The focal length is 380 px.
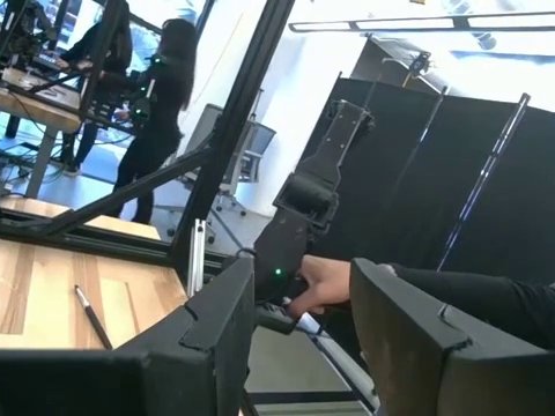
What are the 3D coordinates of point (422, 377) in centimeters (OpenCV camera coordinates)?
(2.6, 3.0, 6.7)

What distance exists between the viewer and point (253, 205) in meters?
3.921

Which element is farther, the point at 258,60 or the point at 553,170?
the point at 553,170

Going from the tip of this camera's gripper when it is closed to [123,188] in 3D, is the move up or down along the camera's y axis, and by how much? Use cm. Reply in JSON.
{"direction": "up", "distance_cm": 5.1}

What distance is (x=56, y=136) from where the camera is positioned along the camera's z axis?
5.589 ft

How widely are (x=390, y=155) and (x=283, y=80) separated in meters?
2.077

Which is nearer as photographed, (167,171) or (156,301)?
(156,301)

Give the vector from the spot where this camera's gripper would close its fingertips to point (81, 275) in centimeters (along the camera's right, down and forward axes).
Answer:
(-30.3, 8.1, 44.4)

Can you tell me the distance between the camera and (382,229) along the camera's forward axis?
7.245 ft

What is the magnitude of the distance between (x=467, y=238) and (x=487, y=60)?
8.739ft

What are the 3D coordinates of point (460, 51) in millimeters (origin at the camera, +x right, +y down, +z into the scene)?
(1868, -1599, 3839)

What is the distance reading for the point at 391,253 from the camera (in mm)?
2122

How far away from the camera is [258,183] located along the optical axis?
395.6 centimetres

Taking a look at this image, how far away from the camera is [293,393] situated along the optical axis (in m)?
1.841

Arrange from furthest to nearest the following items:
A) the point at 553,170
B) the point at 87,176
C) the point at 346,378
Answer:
1. the point at 87,176
2. the point at 346,378
3. the point at 553,170

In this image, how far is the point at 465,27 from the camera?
280.5 centimetres

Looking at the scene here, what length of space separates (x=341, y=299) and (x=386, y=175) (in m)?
1.949

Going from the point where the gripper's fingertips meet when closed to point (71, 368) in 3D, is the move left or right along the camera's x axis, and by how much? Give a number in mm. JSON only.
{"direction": "left", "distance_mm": 28}

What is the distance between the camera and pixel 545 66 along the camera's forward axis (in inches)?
127.02

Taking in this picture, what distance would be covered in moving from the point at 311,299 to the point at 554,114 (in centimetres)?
173.3

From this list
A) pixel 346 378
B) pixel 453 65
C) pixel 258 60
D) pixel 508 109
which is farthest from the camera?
pixel 453 65

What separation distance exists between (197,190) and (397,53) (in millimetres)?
4162

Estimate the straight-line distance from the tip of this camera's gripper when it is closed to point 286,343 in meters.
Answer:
2.294

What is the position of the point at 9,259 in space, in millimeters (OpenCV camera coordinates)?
(-377, 72, 515)

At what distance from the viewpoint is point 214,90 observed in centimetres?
397.6

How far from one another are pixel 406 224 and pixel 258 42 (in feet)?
5.457

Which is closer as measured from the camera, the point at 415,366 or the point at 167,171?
the point at 415,366
